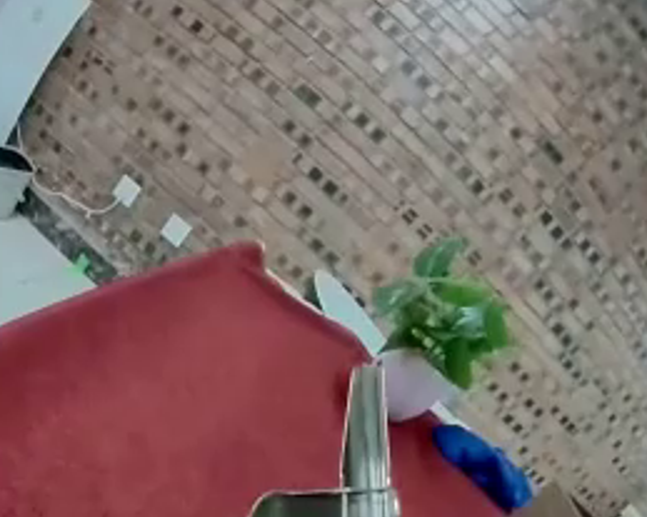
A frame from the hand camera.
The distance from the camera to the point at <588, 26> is 129 cm.
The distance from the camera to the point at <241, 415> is 28 cm.
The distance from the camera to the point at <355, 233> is 151 cm.
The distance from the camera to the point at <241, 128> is 150 cm.
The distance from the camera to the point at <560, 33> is 131 cm.
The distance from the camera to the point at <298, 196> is 151 cm.
